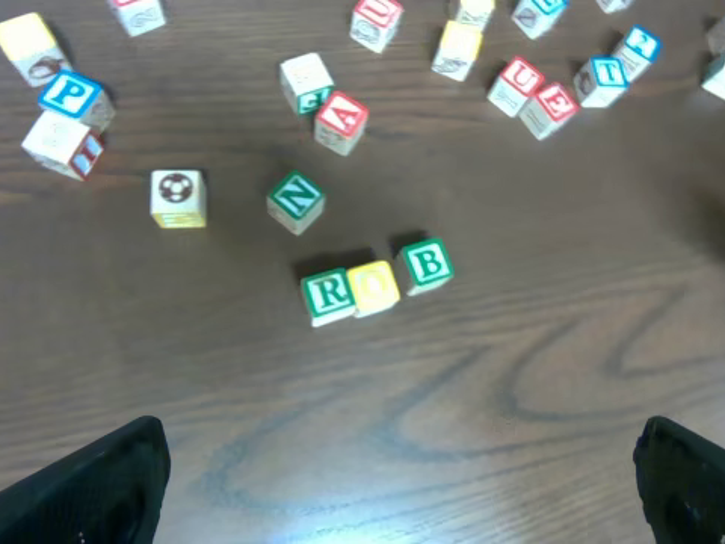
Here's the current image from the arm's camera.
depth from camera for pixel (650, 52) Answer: Roughly 42.3 cm.
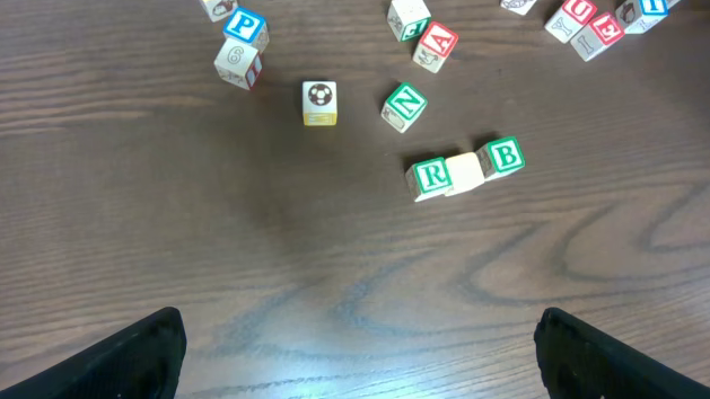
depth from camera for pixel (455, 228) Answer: Roughly 34.5 cm.
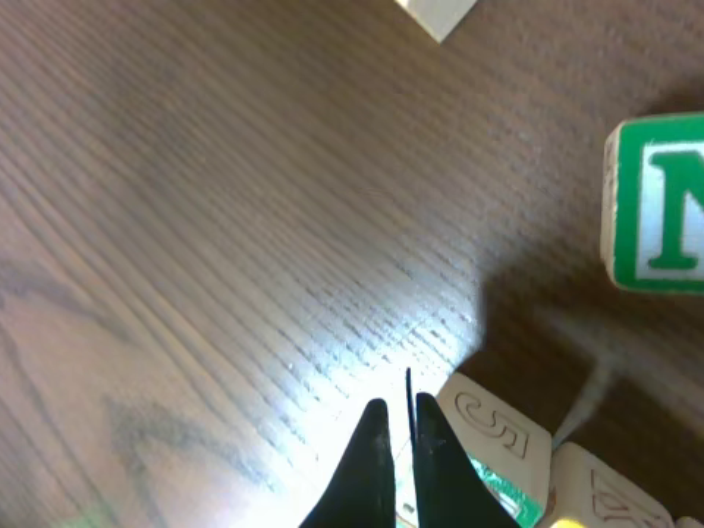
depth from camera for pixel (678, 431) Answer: Roughly 10.4 cm.
